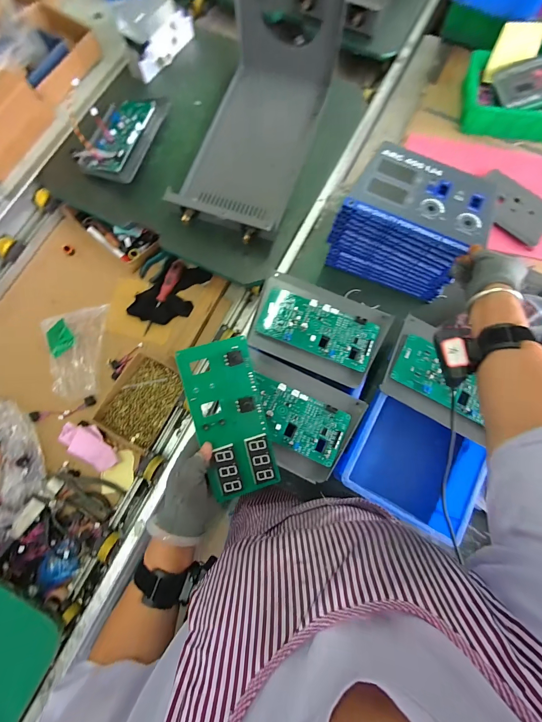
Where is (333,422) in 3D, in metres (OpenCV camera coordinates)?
(0.099, 0.098, 0.500)

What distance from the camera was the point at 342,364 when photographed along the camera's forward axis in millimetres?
526

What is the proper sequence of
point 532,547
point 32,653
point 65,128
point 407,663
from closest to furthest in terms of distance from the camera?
point 407,663
point 532,547
point 32,653
point 65,128

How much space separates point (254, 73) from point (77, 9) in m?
0.52

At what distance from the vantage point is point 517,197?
73.5cm

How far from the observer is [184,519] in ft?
1.18

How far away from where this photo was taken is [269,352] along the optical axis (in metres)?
0.54

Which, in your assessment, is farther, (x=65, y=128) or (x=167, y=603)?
(x=65, y=128)

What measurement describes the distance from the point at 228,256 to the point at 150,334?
0.828 feet

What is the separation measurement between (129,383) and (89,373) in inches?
3.20

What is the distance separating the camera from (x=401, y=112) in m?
0.81

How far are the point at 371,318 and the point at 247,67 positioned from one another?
736 millimetres

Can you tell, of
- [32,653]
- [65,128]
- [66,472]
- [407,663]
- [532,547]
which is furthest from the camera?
[65,128]

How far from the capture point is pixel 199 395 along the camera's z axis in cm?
38.4

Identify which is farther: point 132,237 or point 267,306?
point 132,237

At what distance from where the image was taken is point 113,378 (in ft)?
2.19

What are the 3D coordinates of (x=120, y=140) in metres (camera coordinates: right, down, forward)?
(-0.333, -0.486, 0.695)

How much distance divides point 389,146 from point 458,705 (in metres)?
0.66

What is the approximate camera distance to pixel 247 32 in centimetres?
70.9

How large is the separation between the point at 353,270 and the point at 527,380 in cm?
39.7

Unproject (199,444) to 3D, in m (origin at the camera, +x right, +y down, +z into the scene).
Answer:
(-0.088, 0.102, 0.384)

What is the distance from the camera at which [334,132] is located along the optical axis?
0.74m

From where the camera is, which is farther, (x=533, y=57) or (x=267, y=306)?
(x=533, y=57)
